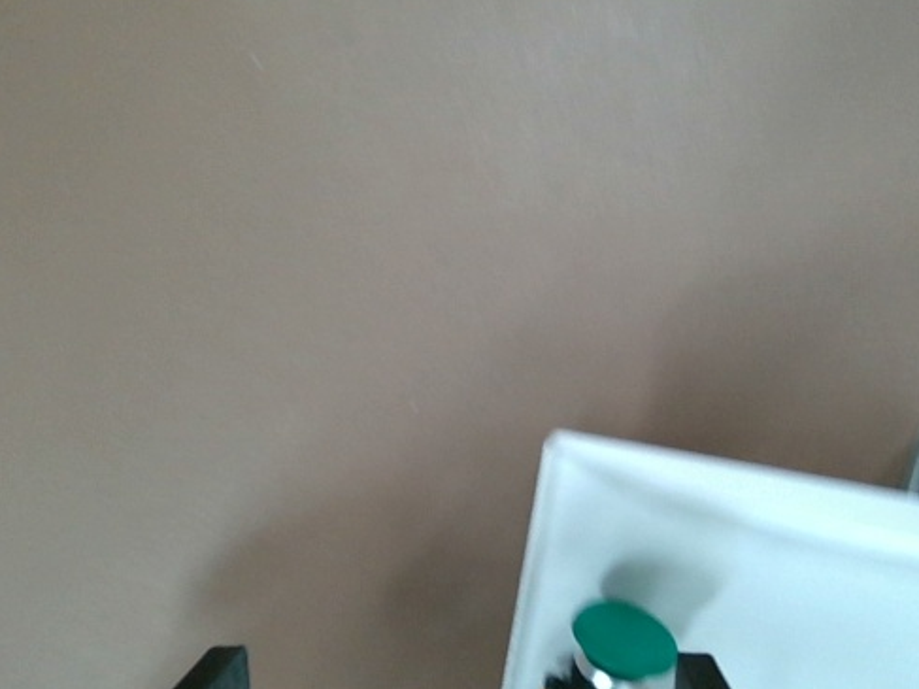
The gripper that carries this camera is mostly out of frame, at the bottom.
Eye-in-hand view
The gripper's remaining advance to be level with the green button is 6 centimeters.
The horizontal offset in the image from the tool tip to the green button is 4 centimeters right.
